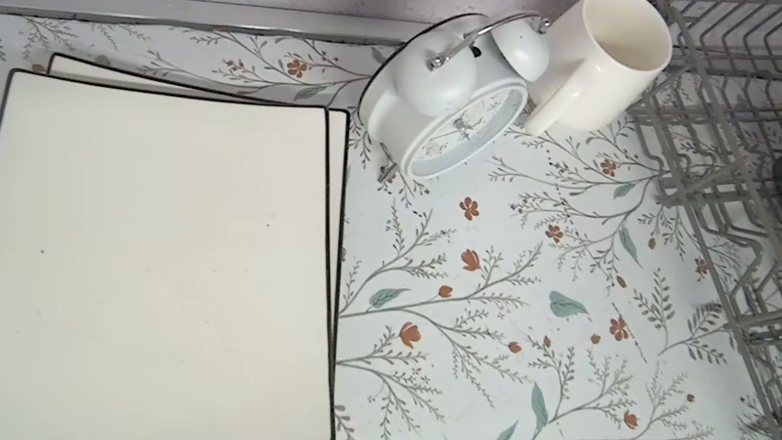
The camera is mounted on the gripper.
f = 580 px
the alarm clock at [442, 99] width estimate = 127 millimetres
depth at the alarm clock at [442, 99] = 334 millimetres
